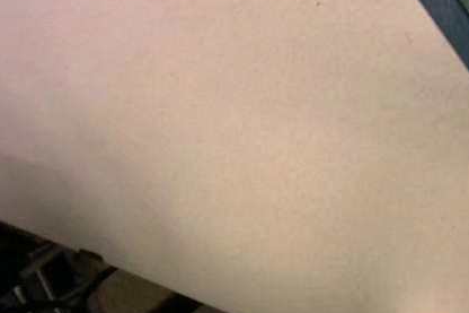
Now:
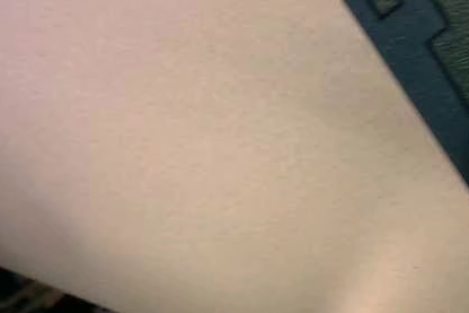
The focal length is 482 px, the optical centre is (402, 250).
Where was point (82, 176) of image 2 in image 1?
[187, 173]
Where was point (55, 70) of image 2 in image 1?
[178, 85]
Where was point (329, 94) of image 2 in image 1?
[380, 78]
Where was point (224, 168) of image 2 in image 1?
[298, 152]
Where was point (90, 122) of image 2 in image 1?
[198, 125]
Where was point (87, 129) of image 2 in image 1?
[195, 131]
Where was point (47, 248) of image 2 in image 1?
[152, 243]
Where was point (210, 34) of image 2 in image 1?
[293, 42]
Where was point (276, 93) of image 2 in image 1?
[340, 82]
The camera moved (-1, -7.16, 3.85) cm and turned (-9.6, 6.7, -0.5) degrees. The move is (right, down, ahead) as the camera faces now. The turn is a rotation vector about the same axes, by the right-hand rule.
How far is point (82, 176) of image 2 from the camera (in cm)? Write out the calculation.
Same point in image 1: (187, 173)
Lens distortion: small
Corrected for the turn = (187, 173) rotated by (9.6, -6.7, 0.5) degrees = (105, 77)
Disparity in y = 77 − 176 = -99 px
Pixels from centre = 77 − 250 = -173 px
Depth = (focal length × move down − pixels from centre × move ahead) / disparity = (482 × (-7.16) − (-173) × 3.85) / (-99) = (-3451.12 − (-666.05)) / (-99) = -2785.07 / (-99) = 28.1 cm
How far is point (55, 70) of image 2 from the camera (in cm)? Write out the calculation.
Same point in image 1: (178, 85)
Lens distortion: small
Corrected for the turn = (178, 85) rotated by (9.6, -6.7, 0.5) degrees = (85, -30)
Disparity in y = -30 − 70 = -100 px
Pixels from centre = -30 − 250 = -280 px
Depth = (focal length × move down − pixels from centre × move ahead) / disparity = (482 × (-7.16) − (-280) × 3.85) / (-100) = (-3451.12 − (-1078)) / (-100) = -2373.12 / (-100) = 23.7 cm
